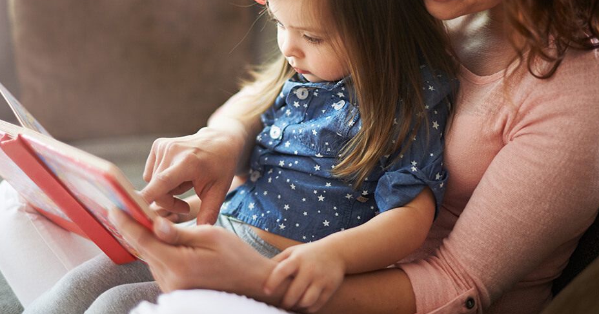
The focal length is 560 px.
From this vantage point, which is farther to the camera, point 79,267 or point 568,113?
point 79,267

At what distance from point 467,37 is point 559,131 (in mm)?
239

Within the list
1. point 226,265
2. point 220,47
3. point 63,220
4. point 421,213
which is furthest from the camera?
point 220,47

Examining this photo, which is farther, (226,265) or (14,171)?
(14,171)

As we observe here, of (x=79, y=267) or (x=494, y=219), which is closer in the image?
(x=494, y=219)

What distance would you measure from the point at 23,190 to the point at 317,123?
45 centimetres

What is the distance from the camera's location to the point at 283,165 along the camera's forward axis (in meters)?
0.86

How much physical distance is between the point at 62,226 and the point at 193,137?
0.27 metres

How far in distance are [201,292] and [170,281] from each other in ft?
0.14

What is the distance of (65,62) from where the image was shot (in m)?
1.36

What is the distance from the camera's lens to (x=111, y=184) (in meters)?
0.48

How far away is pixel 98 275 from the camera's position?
2.51ft

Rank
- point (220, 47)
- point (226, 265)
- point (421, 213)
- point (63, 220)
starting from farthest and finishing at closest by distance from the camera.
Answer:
1. point (220, 47)
2. point (63, 220)
3. point (421, 213)
4. point (226, 265)

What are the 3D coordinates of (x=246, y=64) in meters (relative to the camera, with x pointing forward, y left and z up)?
(1.47, 0.14, 0.25)

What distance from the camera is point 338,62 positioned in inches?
30.7

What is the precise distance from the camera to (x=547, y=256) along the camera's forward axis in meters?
0.72

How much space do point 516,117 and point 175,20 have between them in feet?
3.20

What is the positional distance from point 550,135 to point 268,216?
16.3 inches

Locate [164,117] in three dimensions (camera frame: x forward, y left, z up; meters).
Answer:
(1.46, 0.35, 0.11)

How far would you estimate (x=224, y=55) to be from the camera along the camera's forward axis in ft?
4.73

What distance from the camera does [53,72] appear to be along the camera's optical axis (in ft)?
4.48

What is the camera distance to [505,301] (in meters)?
0.74

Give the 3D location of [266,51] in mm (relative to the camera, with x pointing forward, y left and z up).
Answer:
(1423, 85, 270)
